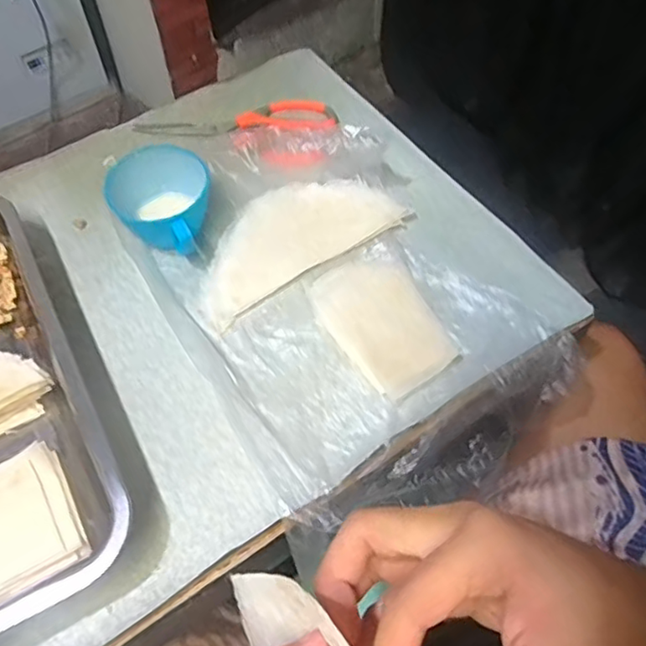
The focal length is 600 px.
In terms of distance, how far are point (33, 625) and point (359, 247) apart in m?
0.37

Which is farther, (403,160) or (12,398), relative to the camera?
(403,160)

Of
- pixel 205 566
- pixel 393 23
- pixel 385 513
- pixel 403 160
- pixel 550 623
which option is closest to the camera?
pixel 550 623

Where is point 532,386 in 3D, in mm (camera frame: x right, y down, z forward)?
(163, 50, 466)

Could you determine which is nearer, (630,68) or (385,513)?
(385,513)

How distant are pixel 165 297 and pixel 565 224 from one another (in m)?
1.02

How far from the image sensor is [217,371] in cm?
47.0

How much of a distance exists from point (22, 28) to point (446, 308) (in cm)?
120.7

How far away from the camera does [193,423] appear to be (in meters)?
0.46

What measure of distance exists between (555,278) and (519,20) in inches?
31.57

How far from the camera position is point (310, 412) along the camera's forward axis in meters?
0.46

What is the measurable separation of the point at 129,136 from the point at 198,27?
0.72 metres

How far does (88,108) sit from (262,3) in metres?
0.48

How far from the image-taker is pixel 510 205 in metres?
1.37

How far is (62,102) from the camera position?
4.544 feet

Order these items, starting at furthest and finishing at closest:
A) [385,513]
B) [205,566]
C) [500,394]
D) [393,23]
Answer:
[393,23]
[500,394]
[205,566]
[385,513]

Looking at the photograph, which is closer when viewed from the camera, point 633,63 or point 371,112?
point 371,112

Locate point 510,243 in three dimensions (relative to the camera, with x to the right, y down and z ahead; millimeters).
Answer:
(168, -71, 534)

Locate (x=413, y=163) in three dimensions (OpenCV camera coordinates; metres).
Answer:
(0.089, -0.157, 0.589)

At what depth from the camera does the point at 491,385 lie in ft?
1.50

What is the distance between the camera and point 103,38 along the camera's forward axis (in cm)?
136.4

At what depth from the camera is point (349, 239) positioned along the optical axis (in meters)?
0.54

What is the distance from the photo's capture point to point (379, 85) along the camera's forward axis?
1.52m
